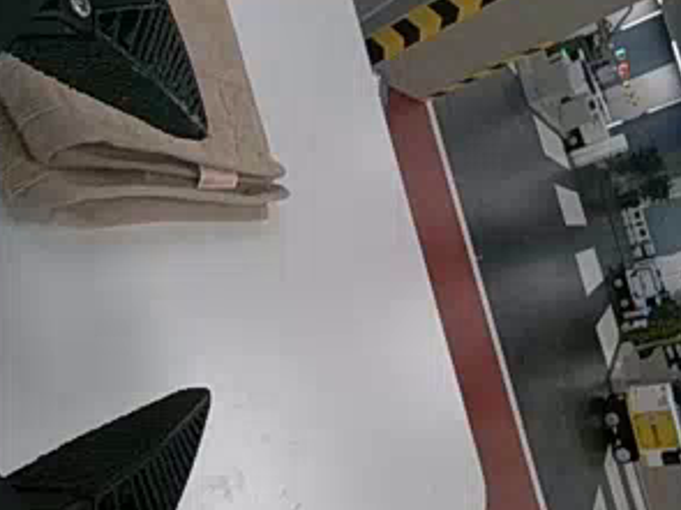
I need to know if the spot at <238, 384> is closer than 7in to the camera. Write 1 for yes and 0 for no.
0
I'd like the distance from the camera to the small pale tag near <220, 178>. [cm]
It's roughly 32.0cm from the lens.
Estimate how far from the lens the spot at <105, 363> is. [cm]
Roughly 25.6cm.
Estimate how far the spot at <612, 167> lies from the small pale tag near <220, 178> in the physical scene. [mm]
Close to 14576mm.
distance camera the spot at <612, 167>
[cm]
I'd say 1266.0cm.
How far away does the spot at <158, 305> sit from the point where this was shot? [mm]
I'd say 286mm.
